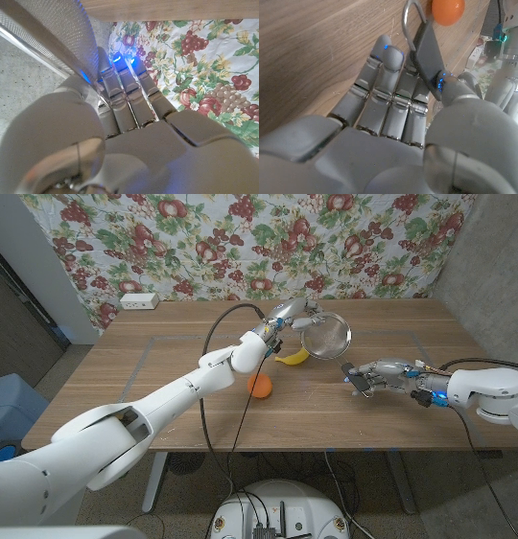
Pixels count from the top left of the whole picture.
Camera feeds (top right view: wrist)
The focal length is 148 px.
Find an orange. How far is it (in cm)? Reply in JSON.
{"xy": [448, 4], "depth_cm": 30.4}
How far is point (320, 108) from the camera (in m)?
0.21
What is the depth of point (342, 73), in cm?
21.9
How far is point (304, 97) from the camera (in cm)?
18.8
